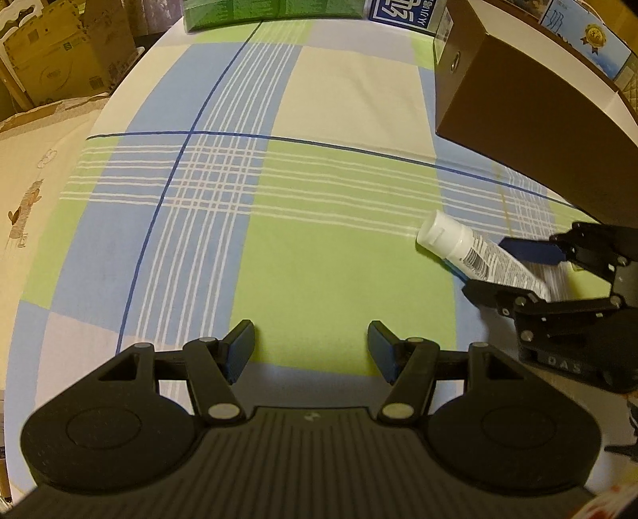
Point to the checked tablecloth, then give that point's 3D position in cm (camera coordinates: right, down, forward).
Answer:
[339, 111], at (2.6, -13.3, 25.6)

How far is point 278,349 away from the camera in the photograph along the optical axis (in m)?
0.171

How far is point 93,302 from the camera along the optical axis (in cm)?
16.8

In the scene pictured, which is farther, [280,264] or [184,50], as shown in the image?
[184,50]

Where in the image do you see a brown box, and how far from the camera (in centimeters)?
(538, 119), 18.6 centimeters

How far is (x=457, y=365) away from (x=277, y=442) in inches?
2.68

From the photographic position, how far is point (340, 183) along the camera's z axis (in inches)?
8.79

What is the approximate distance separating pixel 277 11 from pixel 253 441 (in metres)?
0.465

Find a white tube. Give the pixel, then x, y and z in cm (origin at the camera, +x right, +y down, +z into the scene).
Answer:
(474, 255), at (11.2, 0.1, 18.3)

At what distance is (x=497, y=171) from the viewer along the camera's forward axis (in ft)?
0.812

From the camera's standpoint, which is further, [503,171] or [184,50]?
[184,50]

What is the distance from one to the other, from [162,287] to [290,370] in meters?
0.099

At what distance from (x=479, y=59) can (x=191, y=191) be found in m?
0.249

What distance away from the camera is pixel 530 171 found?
9.54 inches

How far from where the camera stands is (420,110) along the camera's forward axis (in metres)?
0.270

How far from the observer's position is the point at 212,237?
19.7 centimetres

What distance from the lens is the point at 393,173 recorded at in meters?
0.232

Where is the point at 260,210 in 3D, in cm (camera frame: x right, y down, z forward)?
(-3.6, -3.0, 20.8)

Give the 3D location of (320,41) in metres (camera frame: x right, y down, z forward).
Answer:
(0.012, -0.272, 0.312)

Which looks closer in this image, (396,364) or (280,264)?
(396,364)
